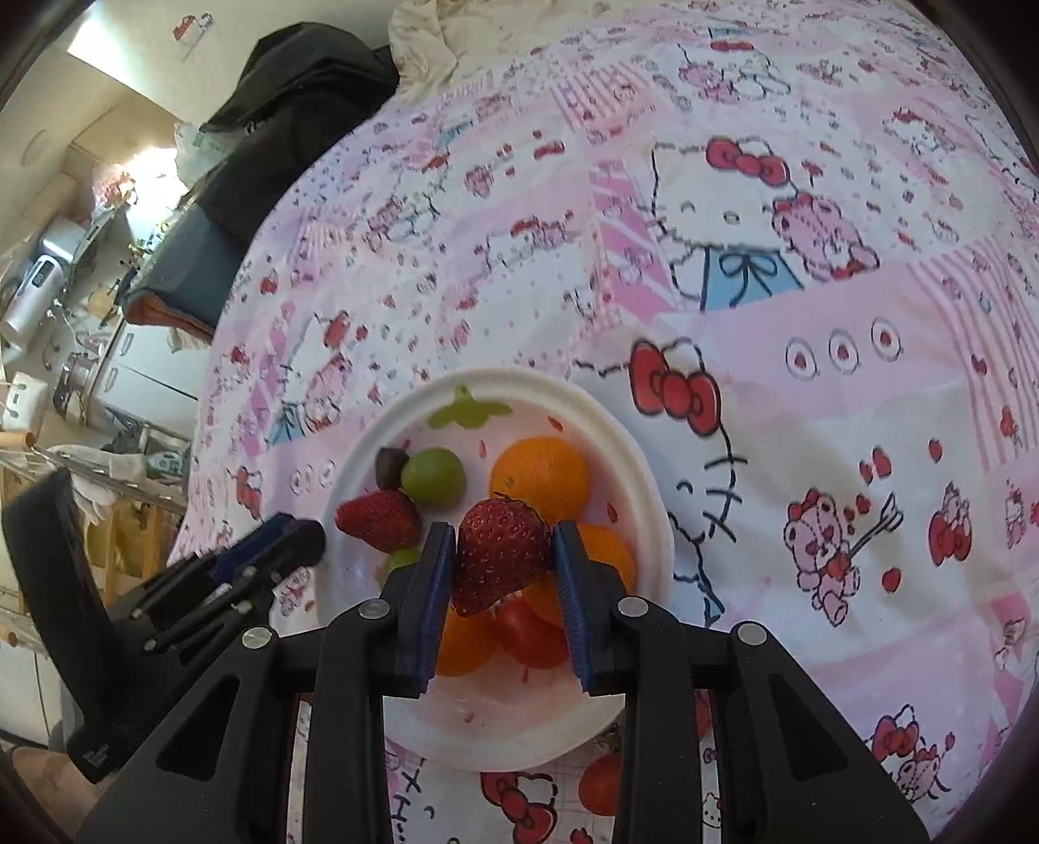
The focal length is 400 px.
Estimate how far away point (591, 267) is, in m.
0.196
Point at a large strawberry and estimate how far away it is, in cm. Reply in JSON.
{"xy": [500, 555], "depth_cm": 11.6}
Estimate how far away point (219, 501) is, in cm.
31.5
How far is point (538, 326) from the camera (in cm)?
20.3
